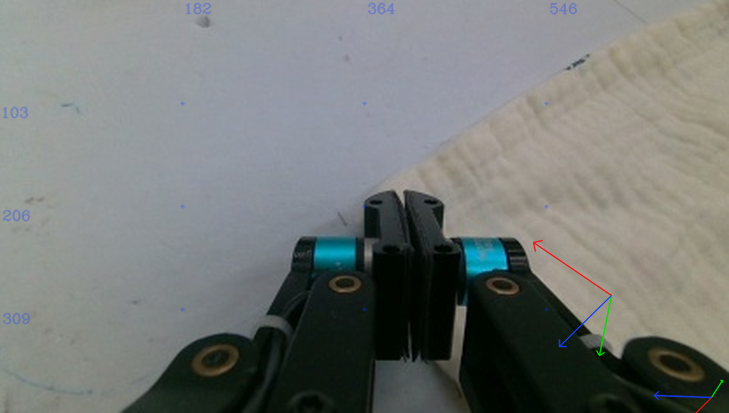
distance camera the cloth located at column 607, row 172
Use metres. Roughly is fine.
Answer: About 0.14 m.
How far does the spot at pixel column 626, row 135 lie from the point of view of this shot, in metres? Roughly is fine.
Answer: Roughly 0.15 m from the viewpoint.
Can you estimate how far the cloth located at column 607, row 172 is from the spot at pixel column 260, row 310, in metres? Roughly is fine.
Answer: I get 0.13 m.
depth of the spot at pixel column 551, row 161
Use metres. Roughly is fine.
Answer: 0.13 m, roughly.
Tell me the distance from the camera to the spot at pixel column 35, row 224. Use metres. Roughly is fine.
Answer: Estimated at 0.11 m.
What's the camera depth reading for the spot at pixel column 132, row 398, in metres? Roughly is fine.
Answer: I'd say 0.09 m.
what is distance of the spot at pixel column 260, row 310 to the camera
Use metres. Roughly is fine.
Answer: It's roughly 0.10 m from the lens.
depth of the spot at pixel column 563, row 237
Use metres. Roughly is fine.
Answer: Close to 0.10 m.
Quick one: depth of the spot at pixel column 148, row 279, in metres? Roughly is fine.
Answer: Roughly 0.10 m from the viewpoint.
